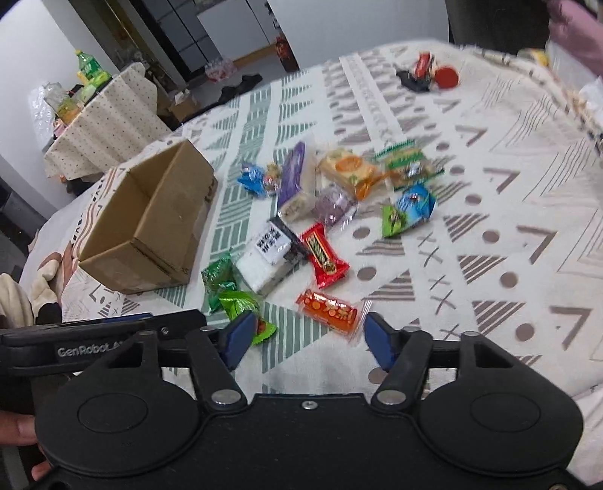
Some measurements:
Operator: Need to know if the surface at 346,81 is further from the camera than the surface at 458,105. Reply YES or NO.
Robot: YES
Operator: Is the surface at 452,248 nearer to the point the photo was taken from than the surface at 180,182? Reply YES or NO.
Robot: YES
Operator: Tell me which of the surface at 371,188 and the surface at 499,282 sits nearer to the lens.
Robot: surface at 499,282
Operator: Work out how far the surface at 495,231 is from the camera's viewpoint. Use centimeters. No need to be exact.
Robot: 22
